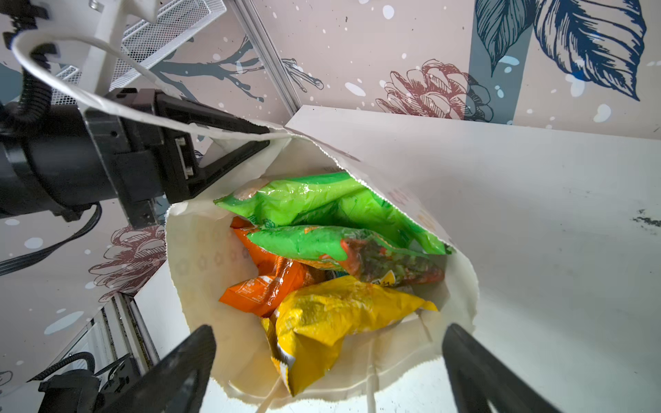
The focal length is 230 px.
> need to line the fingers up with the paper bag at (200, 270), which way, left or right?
left
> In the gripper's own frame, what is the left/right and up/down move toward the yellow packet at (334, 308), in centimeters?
right by 0.3 / down by 3.5
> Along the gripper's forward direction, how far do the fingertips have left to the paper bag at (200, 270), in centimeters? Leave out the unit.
9.9
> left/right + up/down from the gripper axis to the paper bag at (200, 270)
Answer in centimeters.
left by 11.7 / down by 5.6
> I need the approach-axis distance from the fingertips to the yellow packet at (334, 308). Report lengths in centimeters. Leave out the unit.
4.3
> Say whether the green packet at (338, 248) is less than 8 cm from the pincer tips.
Yes.
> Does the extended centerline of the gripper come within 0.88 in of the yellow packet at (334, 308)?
No.
